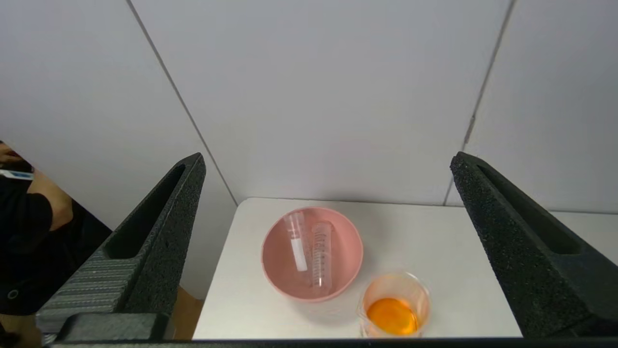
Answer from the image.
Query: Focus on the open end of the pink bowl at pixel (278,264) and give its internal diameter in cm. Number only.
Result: 13.5
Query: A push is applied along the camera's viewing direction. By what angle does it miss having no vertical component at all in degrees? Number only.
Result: 51
